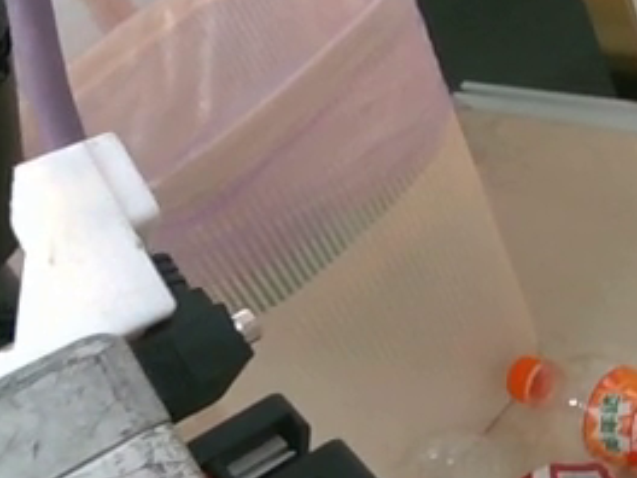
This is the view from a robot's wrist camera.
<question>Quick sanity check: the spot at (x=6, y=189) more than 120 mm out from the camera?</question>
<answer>Yes.</answer>
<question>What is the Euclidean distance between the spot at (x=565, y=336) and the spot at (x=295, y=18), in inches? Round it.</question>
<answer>12 in.</answer>
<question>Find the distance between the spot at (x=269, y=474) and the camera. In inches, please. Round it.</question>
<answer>7 in.</answer>
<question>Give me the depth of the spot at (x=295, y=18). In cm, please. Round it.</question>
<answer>66 cm.</answer>
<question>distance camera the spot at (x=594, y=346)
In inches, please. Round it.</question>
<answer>26 in.</answer>
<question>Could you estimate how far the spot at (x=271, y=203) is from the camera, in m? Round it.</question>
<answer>0.48 m.</answer>
